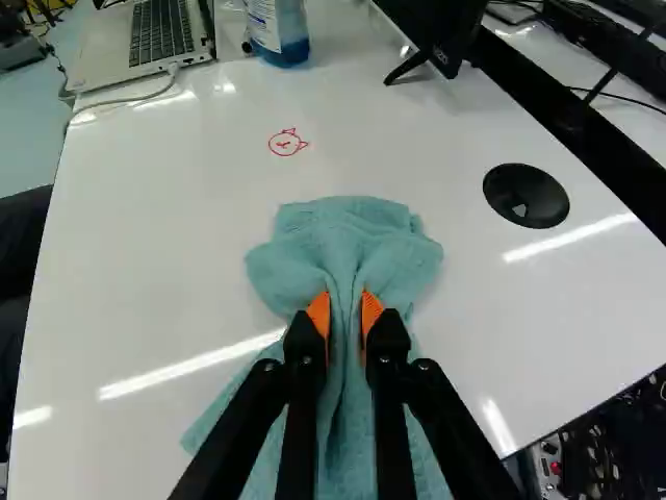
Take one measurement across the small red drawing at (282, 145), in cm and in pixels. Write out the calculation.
Real size ~ 4.1 cm
Edges: (271, 152), (298, 135)
Apparent size = sqrt((298 - 271)**2 + (152 - 135)**2) = 32 px
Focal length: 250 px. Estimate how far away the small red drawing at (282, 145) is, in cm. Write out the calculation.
Depth = focal length * real size / apparent size = 250 * 4.1 / 32 = 32.0 cm
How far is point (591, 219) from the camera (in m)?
0.255
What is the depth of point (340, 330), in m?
0.172
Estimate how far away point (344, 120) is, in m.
0.328
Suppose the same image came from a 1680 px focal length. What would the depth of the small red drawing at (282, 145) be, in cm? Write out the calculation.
Depth = focal length * real size / apparent size = 1680 * 4.1 / 32 = 215.2 cm
